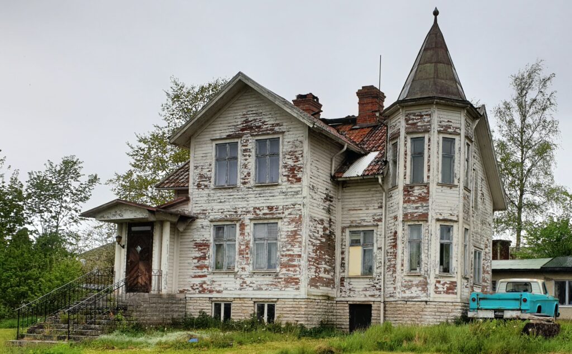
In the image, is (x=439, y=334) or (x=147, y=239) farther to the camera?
(x=147, y=239)

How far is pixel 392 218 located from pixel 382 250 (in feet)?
3.61

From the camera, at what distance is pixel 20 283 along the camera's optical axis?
112 feet

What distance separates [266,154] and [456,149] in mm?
6159

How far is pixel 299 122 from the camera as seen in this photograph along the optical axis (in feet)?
79.6

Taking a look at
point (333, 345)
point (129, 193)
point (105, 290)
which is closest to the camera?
point (333, 345)

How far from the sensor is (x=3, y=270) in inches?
1340

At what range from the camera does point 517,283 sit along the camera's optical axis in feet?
78.7

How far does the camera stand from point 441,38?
25.2 meters

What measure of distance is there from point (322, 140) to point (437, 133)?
3.86 meters

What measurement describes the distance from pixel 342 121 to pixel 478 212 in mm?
6821

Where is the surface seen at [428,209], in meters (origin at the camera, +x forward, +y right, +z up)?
(23.06, 4.38, -1.01)

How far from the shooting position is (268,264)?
24234 millimetres

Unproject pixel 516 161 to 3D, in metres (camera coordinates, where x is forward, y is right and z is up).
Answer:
(38.91, 11.96, 0.78)

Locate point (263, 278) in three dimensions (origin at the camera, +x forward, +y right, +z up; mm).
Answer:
(24125, -710, -3255)

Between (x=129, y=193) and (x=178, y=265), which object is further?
(x=129, y=193)

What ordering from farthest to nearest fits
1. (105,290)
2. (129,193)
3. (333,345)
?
(129,193), (105,290), (333,345)

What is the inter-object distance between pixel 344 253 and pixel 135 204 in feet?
23.2

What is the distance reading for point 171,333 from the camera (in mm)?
21734

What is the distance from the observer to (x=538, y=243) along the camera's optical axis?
38.1m

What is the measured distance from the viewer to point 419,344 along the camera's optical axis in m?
18.0

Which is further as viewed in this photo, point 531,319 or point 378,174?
point 378,174

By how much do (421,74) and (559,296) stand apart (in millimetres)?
13357
